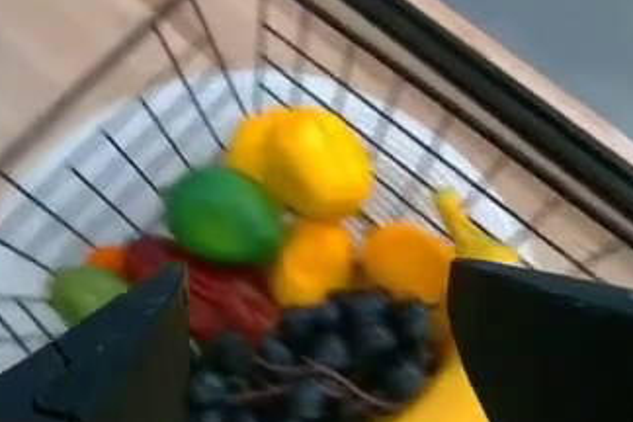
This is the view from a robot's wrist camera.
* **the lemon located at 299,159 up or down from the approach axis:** down
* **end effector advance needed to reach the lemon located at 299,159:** 22.0 centimetres
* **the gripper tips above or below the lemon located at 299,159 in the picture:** below
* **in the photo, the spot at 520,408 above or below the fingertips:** below
